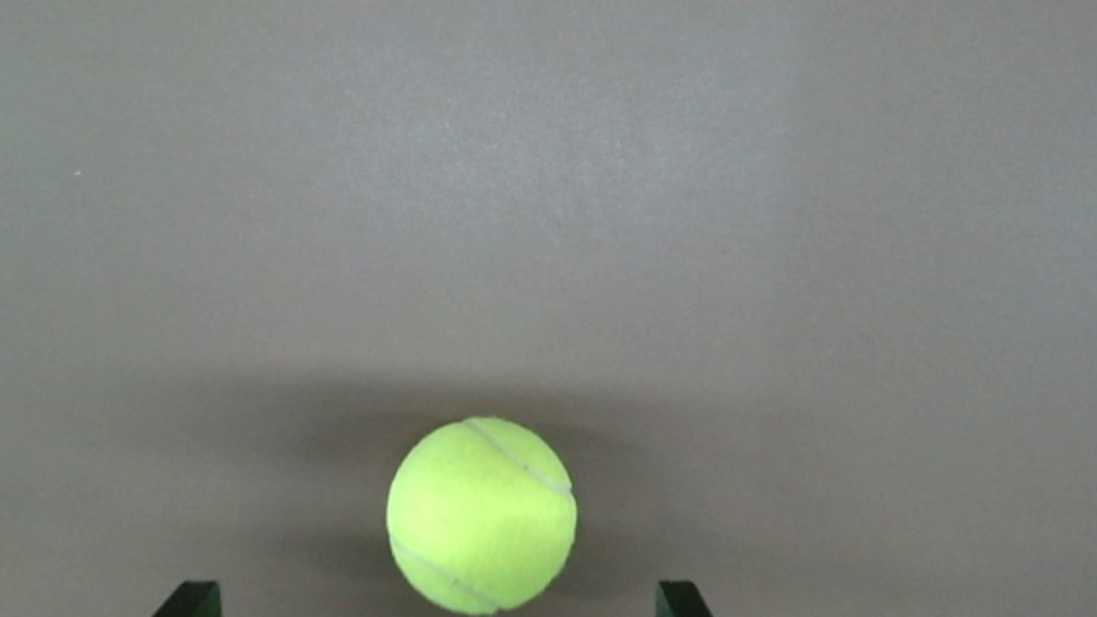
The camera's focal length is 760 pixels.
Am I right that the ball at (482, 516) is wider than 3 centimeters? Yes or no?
Yes.
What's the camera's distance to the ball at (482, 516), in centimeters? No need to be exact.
25
